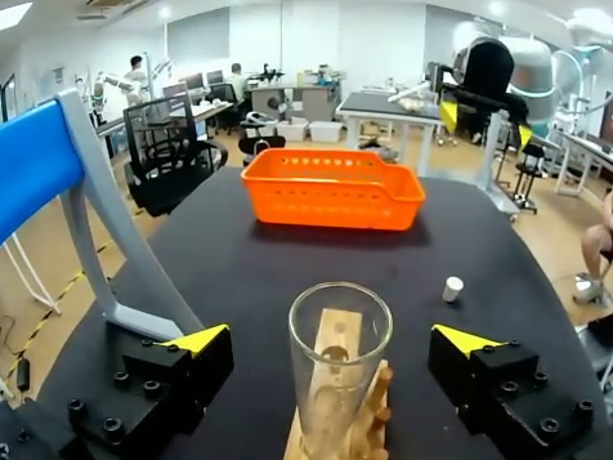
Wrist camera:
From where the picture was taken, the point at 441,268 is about 0.36 metres away.
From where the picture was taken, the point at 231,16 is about 3.98 metres away.
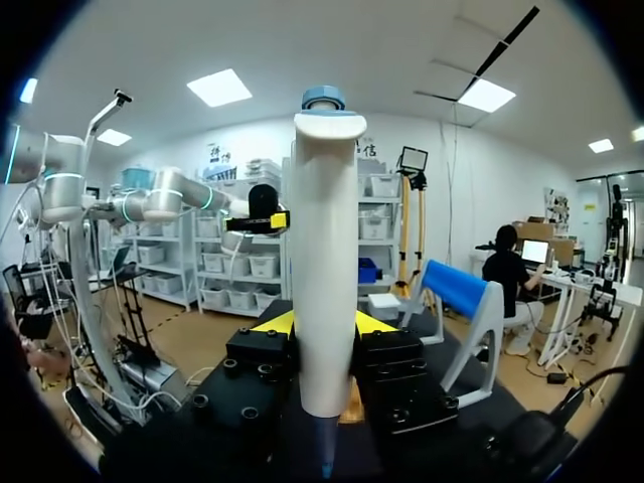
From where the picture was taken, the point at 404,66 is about 1.47 metres away.
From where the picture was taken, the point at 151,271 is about 2.59 metres away.
